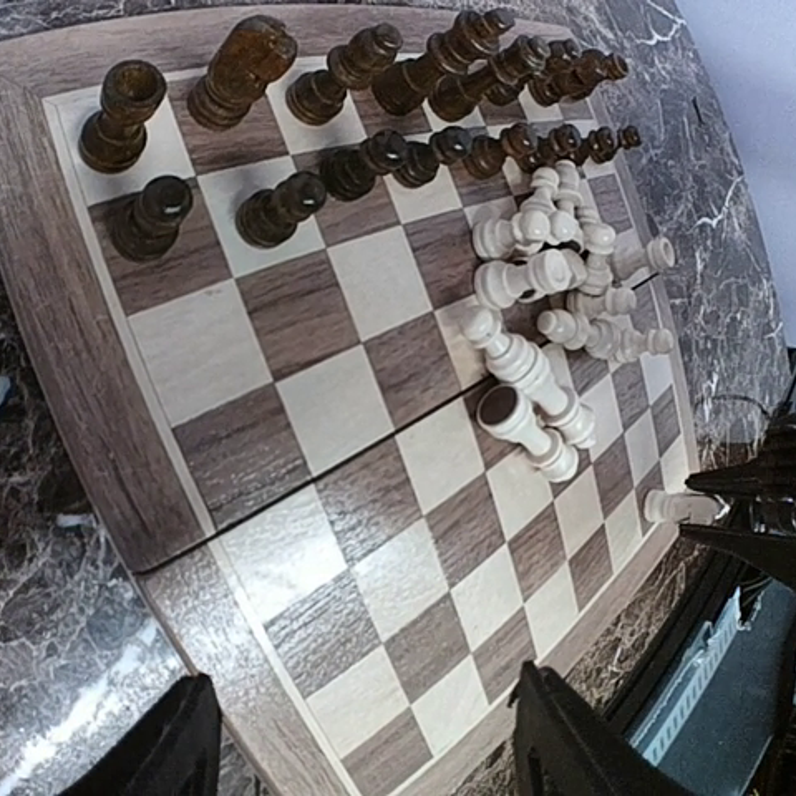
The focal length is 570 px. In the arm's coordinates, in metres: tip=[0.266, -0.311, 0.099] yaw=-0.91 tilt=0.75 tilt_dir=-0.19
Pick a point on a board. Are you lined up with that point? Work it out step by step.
Board: at (262, 407)
Where the gripper would land if lowered straight down: (237, 616)
Error right in the image: about 0.009 m
Error up in the image: about 0.055 m
Image right, in the arm's axes = (cos(yaw), sin(yaw)) = (cos(-0.91), sin(-0.91)) = (0.614, -0.790)
Image up, in the arm's axes = (-sin(yaw), cos(yaw)) = (0.790, 0.614)
Move = error right * image right + error up * image up = 0.009 * (0.614, -0.790) + 0.055 * (0.790, 0.614) = (0.049, 0.027) m
Target = tip + move = (0.266, -0.311) + (0.049, 0.027) = (0.315, -0.284) m
Length of the move = sqrt(0.049^2 + 0.027^2) = 0.056 m
Lined up (within 0.02 m)? 0.056 >= 0.02, so no
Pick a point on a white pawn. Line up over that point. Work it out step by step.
White pawn: at (506, 413)
Where the gripper would land if lowered straight down: (237, 616)
Error right in the image: about 0.086 m
Error up in the image: about 0.054 m
Image right, in the arm's axes = (cos(yaw), sin(yaw)) = (cos(-0.91), sin(-0.91)) = (0.614, -0.790)
Image up, in the arm's axes = (-sin(yaw), cos(yaw)) = (0.790, 0.614)
Move = error right * image right + error up * image up = 0.086 * (0.614, -0.790) + 0.054 * (0.790, 0.614) = (0.095, -0.035) m
Target = tip + move = (0.266, -0.311) + (0.095, -0.035) = (0.361, -0.346) m
Length of the move = sqrt(0.095^2 + (-0.035)^2) = 0.101 m
Lined up to begin with (within 0.02 m)? 0.101 >= 0.02, so no
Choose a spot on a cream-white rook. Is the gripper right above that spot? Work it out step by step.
Cream-white rook: at (518, 360)
Where the gripper would land if lowered straight down: (237, 616)
Error right in the image: about 0.090 m
Error up in the image: about 0.070 m
Image right, in the arm's axes = (cos(yaw), sin(yaw)) = (cos(-0.91), sin(-0.91)) = (0.614, -0.790)
Image up, in the arm's axes = (-sin(yaw), cos(yaw)) = (0.790, 0.614)
Move = error right * image right + error up * image up = 0.090 * (0.614, -0.790) + 0.070 * (0.790, 0.614) = (0.111, -0.028) m
Target = tip + move = (0.266, -0.311) + (0.111, -0.028) = (0.377, -0.339) m
Length of the move = sqrt(0.111^2 + (-0.028)^2) = 0.114 m
Lined up (within 0.02 m)? 0.114 >= 0.02, so no
